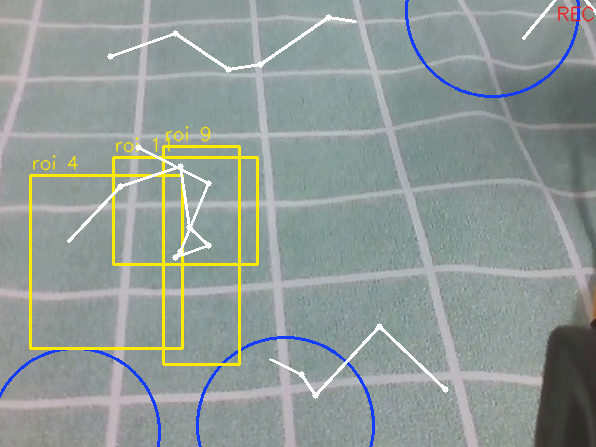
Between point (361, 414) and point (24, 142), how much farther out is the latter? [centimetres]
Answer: 10.2 cm
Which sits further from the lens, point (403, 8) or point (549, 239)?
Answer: point (403, 8)
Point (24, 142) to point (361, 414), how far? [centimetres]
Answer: 18.6 cm
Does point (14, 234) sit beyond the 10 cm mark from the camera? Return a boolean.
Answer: true
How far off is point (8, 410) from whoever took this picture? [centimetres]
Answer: 27.2 cm
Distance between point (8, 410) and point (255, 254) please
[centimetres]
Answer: 9.4 cm
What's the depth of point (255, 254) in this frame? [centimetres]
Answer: 31.2 cm
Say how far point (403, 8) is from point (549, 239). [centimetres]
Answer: 15.9 cm
